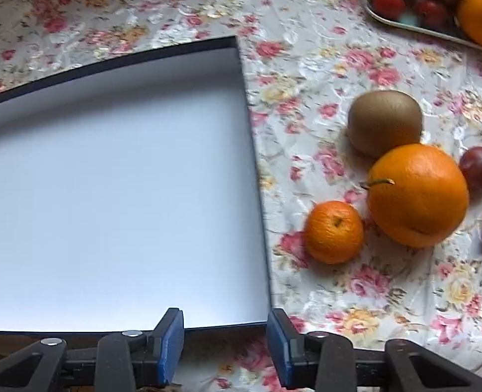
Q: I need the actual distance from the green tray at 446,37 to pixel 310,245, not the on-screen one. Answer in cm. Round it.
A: 26 centimetres
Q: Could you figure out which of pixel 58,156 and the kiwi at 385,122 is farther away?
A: Pixel 58,156
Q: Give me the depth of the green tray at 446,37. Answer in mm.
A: 307 millimetres
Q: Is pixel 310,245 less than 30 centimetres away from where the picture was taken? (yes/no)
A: Yes
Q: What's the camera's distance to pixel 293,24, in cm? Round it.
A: 34 centimetres
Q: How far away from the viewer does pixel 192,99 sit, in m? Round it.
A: 0.30 metres
